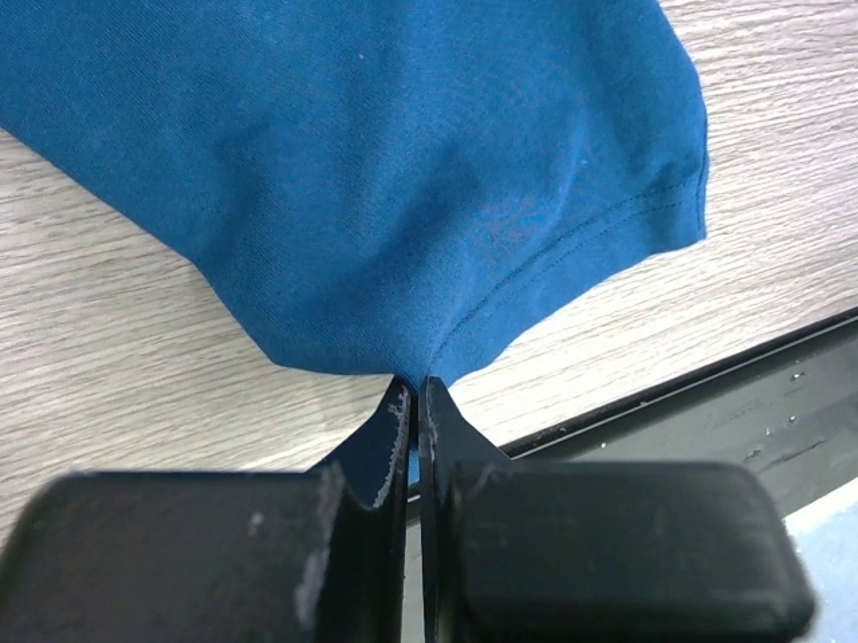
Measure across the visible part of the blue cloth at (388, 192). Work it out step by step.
Real size: about 19.5 cm
Edge pixels: (93, 192), (703, 192)
Size in the image = 703 - 93 = 610 px
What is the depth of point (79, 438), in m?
0.146
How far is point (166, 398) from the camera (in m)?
0.152
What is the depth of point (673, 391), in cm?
23.8
